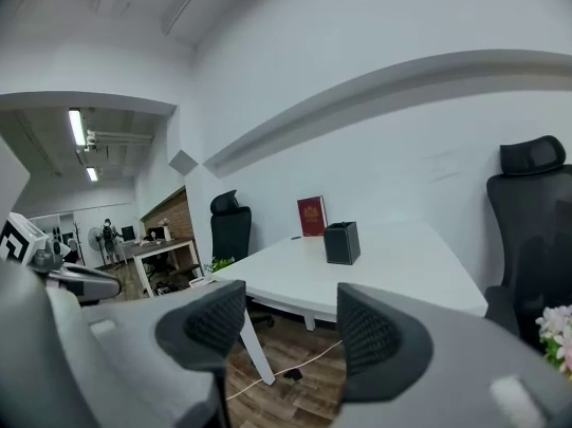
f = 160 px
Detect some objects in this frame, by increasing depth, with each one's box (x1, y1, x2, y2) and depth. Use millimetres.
- white desk: [214, 223, 487, 330], 378 mm
- black pen holder: [324, 222, 361, 265], 458 mm
- red book: [297, 197, 327, 237], 893 mm
- green potted plant: [205, 257, 235, 274], 1027 mm
- black office chair: [210, 190, 274, 327], 1152 mm
- black office chair: [144, 253, 176, 280], 2581 mm

